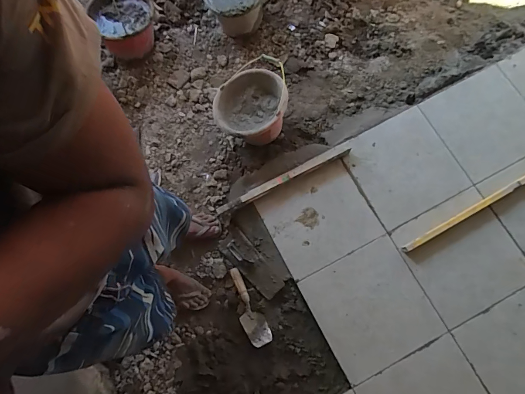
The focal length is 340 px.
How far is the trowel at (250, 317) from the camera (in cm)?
128.0
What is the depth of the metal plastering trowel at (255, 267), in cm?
131.6
